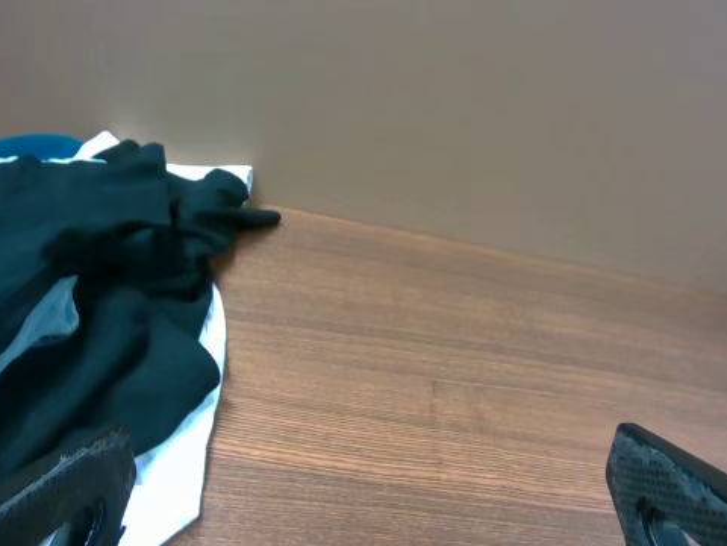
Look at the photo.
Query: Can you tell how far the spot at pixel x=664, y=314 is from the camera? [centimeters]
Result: Approximately 57.5 cm
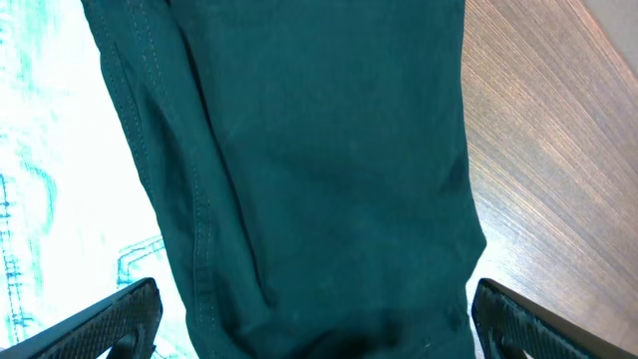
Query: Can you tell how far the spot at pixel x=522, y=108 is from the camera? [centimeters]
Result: Approximately 37.5 cm
